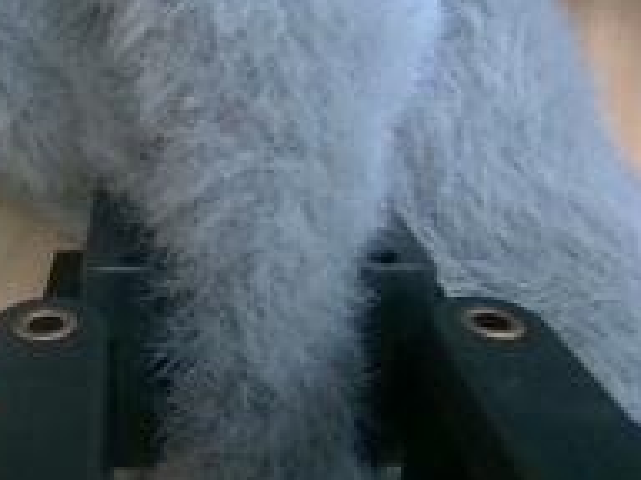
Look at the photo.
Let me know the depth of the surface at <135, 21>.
8.4cm
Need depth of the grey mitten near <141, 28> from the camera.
8.4cm
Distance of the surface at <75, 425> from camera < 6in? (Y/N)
Y
